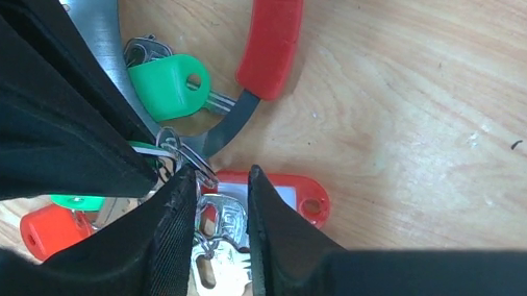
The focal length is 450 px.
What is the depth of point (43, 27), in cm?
8.8
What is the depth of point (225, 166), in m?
0.17
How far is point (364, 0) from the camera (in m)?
0.15
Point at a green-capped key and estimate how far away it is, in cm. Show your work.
Position in the image: (170, 100)
Edges: (138, 97), (210, 77)
Size in the image = √((210 - 138)² + (97 - 77)²) = 75 px
Real size ≈ 2.8 cm
Distance from the camera = focal length · real size / size in the image = 450 · 2.8 / 75 = 16.8 cm
